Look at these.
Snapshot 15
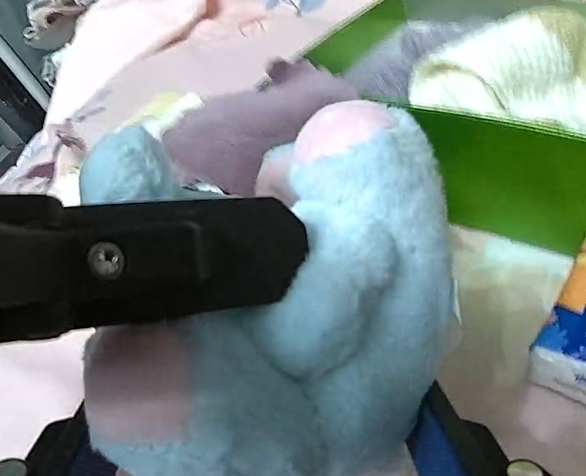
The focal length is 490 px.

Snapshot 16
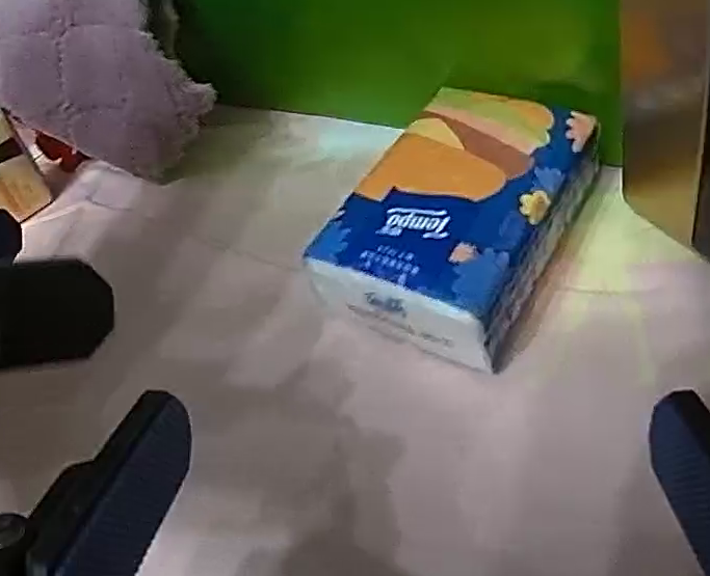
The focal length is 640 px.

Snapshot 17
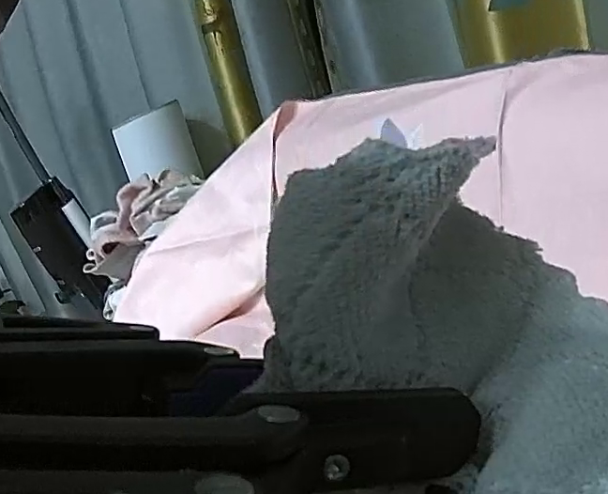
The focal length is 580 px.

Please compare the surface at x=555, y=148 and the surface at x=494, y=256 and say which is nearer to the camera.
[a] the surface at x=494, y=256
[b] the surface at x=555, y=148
[a] the surface at x=494, y=256
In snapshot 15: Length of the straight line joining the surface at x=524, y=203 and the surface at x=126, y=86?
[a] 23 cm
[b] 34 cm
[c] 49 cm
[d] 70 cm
[c] 49 cm
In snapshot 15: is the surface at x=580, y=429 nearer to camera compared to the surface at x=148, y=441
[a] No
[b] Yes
[a] No
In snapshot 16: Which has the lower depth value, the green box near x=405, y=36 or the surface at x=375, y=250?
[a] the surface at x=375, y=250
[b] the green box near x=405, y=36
[a] the surface at x=375, y=250
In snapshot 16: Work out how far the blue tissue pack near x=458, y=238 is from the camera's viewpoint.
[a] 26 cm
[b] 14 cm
[b] 14 cm
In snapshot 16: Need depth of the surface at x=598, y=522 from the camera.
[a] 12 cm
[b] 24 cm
[a] 12 cm
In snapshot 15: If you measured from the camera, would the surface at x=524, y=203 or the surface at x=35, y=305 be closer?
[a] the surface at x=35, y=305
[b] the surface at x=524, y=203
[a] the surface at x=35, y=305
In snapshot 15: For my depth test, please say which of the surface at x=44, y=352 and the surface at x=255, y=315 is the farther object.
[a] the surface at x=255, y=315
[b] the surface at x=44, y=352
[b] the surface at x=44, y=352
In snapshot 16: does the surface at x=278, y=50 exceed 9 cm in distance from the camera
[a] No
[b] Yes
[b] Yes
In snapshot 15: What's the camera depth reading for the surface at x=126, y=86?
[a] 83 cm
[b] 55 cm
[b] 55 cm
